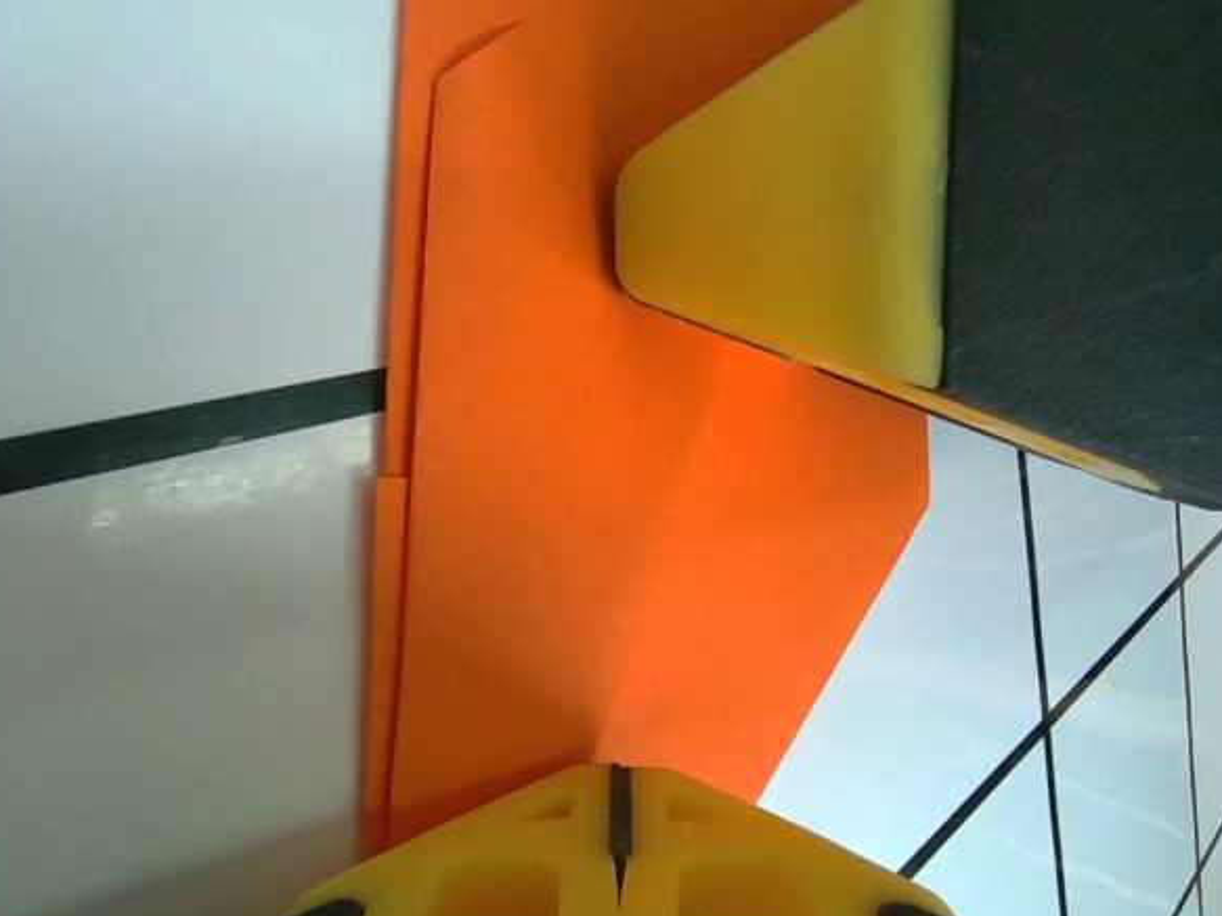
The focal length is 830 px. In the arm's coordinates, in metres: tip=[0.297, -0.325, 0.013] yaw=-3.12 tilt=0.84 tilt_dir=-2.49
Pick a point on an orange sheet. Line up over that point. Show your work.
Orange sheet: pixel (657, 518)
Going straight down, the gripper lands at: (586, 796)
Error right in the image ≈ 0.010 m
Error up in the image ≈ 0.033 m
Image right, in the arm's axes = (cos(yaw), sin(yaw)) = (cos(-3.12), sin(-3.12)) = (-1.000, -0.022)
Image up, in the arm's axes = (-sin(yaw), cos(yaw)) = (0.022, -1.000)
Move = error right × image right + error up × image up = 0.010 × (-1.000, -0.022) + 0.033 × (0.022, -1.000) = (-0.009, -0.033) m
New position = tip + move = (0.297, -0.325) + (-0.009, -0.033) = (0.288, -0.358) m
Length of the move = √((-0.009)² + (-0.033)²) = 0.034 m
Lined up to begin with (within 0.02 m)? 0.034 ≥ 0.02, so no
